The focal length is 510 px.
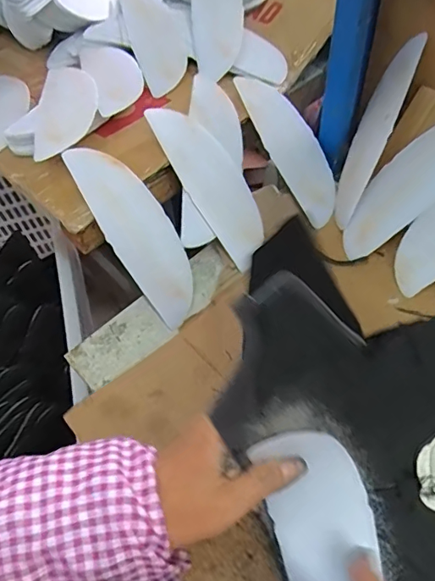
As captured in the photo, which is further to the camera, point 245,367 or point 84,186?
point 84,186

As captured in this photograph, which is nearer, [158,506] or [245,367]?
[245,367]

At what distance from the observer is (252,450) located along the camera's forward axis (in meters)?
0.295

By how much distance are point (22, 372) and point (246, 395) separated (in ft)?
1.575

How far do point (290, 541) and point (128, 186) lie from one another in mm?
347

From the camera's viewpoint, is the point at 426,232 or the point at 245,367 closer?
the point at 245,367

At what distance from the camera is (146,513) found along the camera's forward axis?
0.954ft

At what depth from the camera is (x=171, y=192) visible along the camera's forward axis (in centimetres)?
56.7

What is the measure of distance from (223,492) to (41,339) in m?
0.495

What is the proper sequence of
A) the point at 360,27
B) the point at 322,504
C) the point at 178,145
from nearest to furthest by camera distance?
the point at 322,504, the point at 360,27, the point at 178,145

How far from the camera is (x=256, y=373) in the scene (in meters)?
0.258

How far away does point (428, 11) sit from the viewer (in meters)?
0.481

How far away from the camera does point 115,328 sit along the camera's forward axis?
506 millimetres

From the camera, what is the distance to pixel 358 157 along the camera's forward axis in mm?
549

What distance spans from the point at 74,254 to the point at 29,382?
278 millimetres

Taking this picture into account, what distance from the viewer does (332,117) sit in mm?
550

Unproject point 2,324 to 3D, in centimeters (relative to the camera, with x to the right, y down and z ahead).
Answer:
(-29.8, 4.7, 69.4)

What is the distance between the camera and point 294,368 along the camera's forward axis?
0.880 ft

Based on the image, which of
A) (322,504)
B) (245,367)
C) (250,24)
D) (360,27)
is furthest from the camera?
(250,24)

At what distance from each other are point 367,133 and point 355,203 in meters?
0.076

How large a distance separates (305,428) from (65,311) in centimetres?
46.1

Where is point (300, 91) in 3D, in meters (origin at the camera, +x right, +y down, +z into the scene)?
(0.105, -0.252, 0.642)

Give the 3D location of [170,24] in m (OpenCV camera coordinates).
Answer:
(-0.061, -0.346, 0.657)
